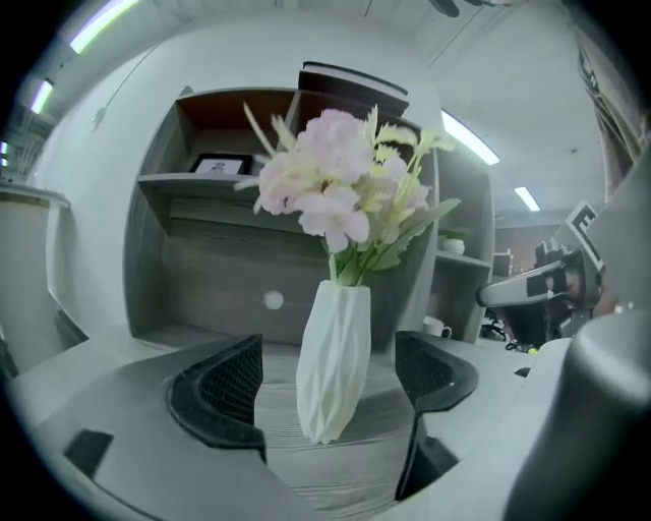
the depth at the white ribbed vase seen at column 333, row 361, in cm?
11 centimeters
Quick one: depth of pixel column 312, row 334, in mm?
127 millimeters
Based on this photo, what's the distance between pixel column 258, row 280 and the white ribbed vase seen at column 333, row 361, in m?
0.28 meters
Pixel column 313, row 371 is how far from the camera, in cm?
12 centimeters
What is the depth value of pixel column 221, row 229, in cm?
31 centimeters
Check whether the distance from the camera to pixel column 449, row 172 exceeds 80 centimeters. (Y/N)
N
